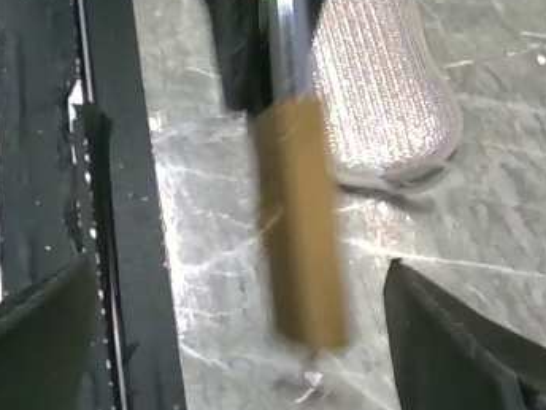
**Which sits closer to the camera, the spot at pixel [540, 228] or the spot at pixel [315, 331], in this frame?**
the spot at pixel [315, 331]

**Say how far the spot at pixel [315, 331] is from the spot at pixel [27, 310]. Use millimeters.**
52 millimeters

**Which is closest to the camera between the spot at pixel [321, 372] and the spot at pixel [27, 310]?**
the spot at pixel [27, 310]

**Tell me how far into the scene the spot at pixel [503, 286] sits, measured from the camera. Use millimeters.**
355 millimeters

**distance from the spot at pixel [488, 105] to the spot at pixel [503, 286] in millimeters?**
114 millimeters

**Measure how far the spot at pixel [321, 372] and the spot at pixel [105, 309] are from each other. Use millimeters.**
132 millimeters

